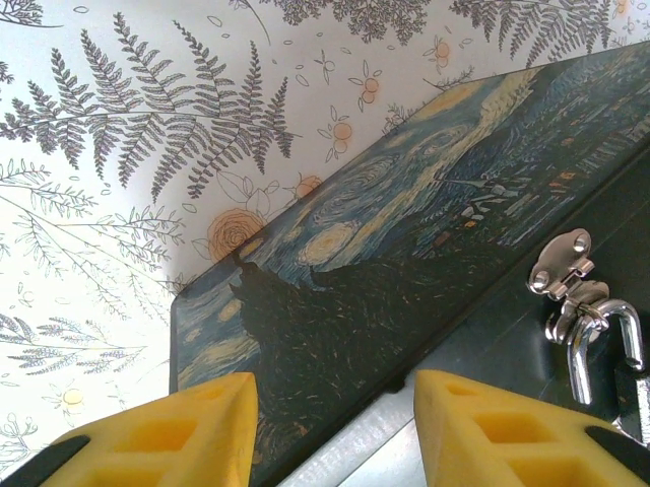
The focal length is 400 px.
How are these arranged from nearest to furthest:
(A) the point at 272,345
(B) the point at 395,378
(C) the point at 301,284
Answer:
(B) the point at 395,378 < (A) the point at 272,345 < (C) the point at 301,284

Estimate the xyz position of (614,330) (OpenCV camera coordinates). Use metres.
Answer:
(0.091, 0.027, 0.125)

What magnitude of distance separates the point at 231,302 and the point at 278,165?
10.5 centimetres

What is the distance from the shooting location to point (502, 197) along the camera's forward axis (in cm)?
13.1

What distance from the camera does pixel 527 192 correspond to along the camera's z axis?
0.13 m

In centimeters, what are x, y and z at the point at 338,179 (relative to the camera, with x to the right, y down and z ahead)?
(0.6, -4.1, 25.1)

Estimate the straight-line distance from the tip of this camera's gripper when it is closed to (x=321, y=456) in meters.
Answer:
0.02

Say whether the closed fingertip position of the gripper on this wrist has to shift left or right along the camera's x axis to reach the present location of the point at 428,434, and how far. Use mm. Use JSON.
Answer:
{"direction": "right", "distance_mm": 19}

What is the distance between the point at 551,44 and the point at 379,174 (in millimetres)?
211

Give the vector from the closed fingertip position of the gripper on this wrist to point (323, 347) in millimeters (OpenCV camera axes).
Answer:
(-3, -3, 26)

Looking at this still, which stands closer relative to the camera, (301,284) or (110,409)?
(301,284)

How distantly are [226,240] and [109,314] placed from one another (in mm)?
83

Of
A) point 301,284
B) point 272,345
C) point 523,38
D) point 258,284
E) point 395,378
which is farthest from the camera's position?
point 523,38

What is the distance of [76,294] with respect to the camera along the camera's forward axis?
0.23 m

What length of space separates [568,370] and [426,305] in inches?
2.20

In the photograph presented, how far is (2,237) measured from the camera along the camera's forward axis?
8.37 inches

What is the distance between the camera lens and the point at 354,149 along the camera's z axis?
0.27 meters

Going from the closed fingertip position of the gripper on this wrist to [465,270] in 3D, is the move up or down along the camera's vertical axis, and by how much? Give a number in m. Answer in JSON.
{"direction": "up", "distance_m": 0.027}

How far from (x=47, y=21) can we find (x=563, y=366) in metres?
0.28

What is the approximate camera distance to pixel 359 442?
0.10 meters

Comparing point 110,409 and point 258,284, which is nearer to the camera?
point 258,284

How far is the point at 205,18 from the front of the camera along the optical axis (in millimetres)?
225

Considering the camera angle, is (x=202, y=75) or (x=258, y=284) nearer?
(x=258, y=284)

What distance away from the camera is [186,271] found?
248 millimetres

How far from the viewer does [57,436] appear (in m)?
0.24

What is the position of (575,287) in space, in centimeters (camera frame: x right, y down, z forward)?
(7.1, 1.3, 11.3)

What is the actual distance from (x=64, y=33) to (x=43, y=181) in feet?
0.26
